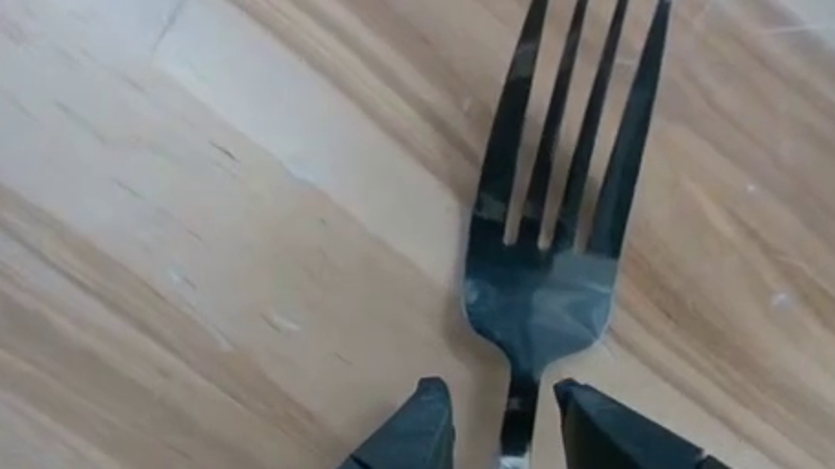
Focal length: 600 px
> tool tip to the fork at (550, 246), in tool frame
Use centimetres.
right: 0.6, up: 2.8, forward: 0.6
